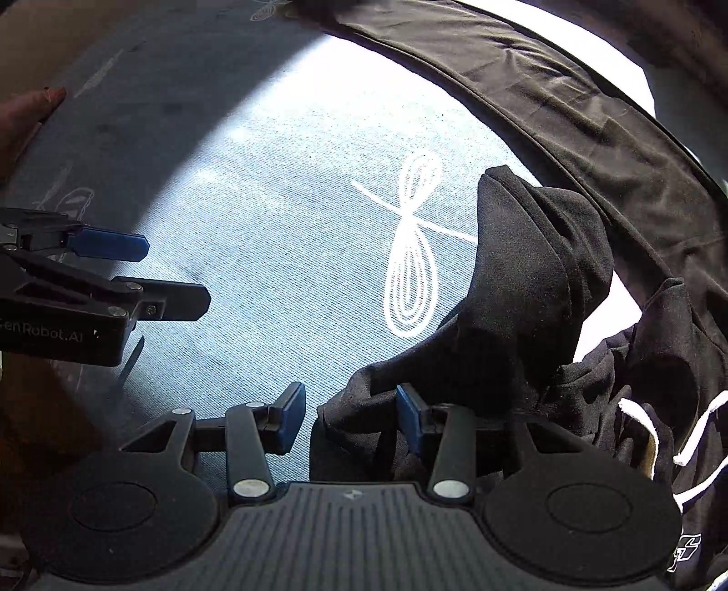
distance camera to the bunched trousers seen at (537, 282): 14.9 centimetres
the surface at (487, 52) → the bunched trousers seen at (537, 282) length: 31.5 centimetres
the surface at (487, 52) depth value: 28.1 centimetres
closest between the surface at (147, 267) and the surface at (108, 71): the surface at (147, 267)
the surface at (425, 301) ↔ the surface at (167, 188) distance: 23.5 centimetres
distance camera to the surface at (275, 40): 31.4 centimetres
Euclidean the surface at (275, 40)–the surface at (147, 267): 31.8 centimetres
